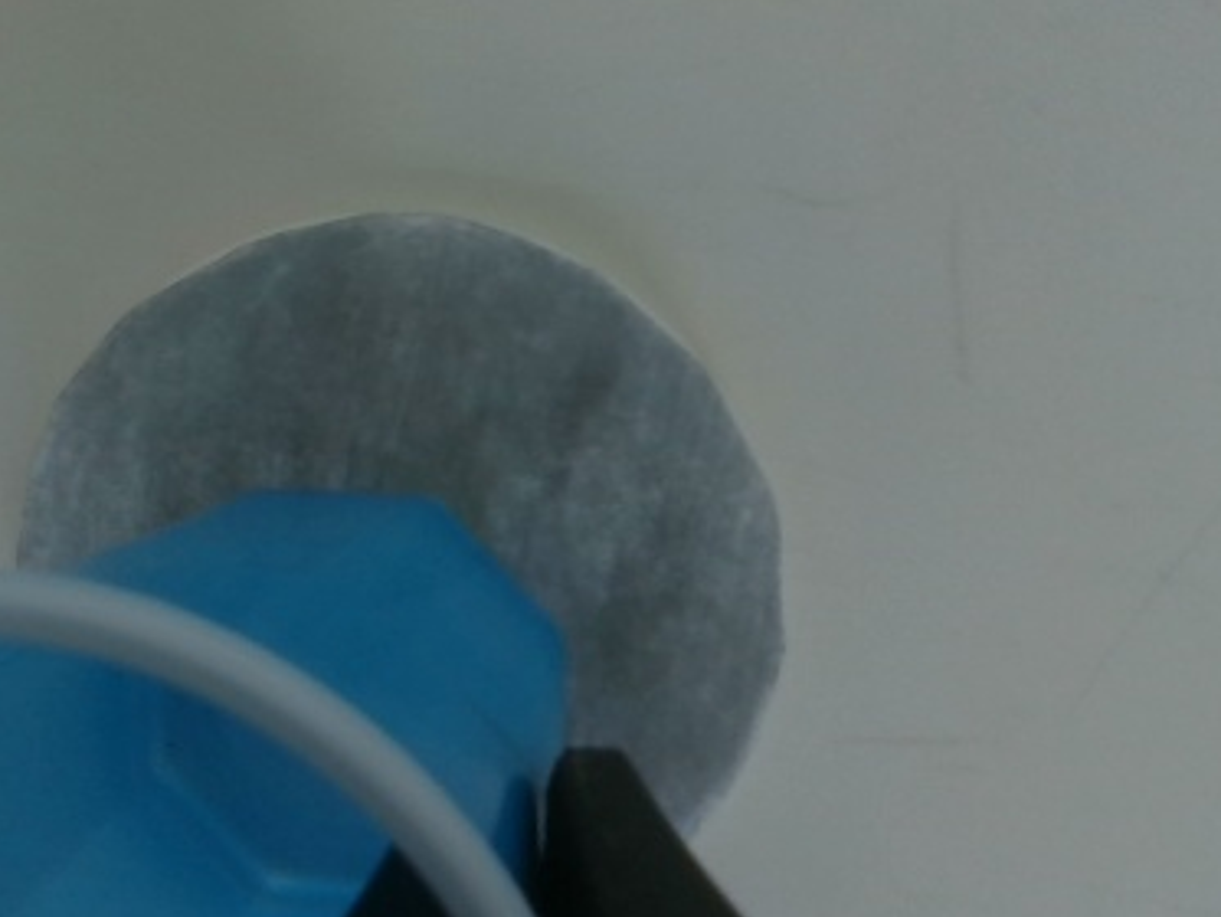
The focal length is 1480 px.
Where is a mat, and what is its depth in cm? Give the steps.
Location: (479, 414)
Opposite edges: (106, 334), (781, 605)
Apparent size = sqrt((781 - 106)^2 + (605 - 334)^2) = 727 px
Physical size: about 8.6 cm
Depth = focal length * physical size / apparent size = 1480 * 8.6 / 727 = 17.5 cm
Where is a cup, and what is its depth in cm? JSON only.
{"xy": [21, 840], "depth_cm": 16.7}
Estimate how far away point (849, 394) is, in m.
0.173
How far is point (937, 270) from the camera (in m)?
0.171
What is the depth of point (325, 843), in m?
0.178
